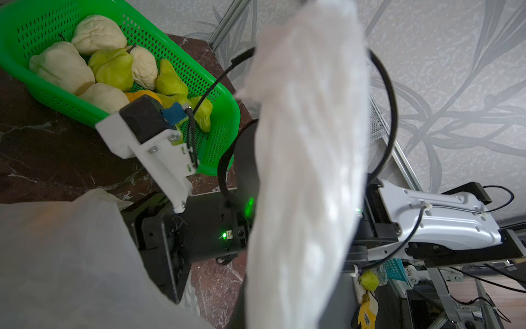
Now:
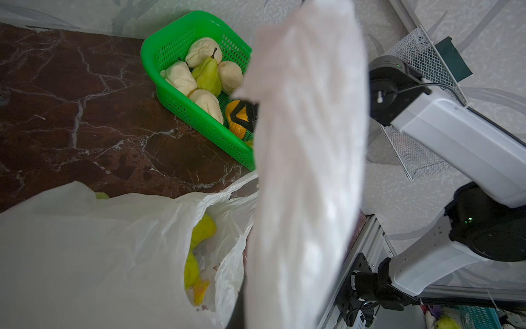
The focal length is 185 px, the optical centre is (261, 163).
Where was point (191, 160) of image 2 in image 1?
[82, 159]
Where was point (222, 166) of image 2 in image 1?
[131, 163]
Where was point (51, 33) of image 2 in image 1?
out of view
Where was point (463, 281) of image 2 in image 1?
hidden
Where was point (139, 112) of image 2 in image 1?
out of view
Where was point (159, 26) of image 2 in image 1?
out of view
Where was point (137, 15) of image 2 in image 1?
out of view
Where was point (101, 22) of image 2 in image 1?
out of view
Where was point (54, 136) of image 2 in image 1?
out of view
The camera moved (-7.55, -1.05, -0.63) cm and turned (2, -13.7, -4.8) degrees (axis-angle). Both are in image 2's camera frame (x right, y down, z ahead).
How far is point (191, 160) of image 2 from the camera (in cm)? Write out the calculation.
In image 1: (82, 159)
Lens distortion: small
With the camera's turn undone = (82, 159) rotated by (-2, 13.7, 4.8) degrees = (153, 155)
Disparity in x = 153 − 191 = -38 px
Pixels from centre = 153 − 261 = -108 px
Depth = (focal length × move right − pixels from centre × move ahead) / disparity = (185 × (-7.55) − (-108) × (-0.63)) / (-38) = (-1396.75 − 68.04) / (-38) = -1464.79 / (-38) = 38.5 cm
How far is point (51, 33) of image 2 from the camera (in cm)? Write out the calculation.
In image 1: out of view, so can't triangulate
Depth by eye ≈ 31.7 cm
